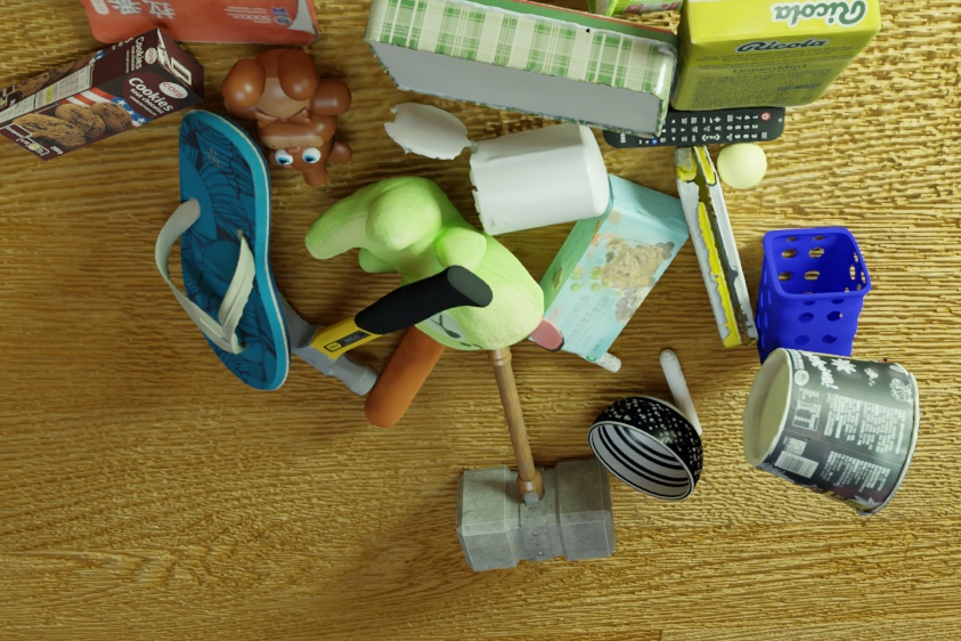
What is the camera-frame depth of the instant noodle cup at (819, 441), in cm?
89.6
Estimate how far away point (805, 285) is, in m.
0.901
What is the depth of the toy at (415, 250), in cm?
86.8
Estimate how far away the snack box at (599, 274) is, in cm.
91.9
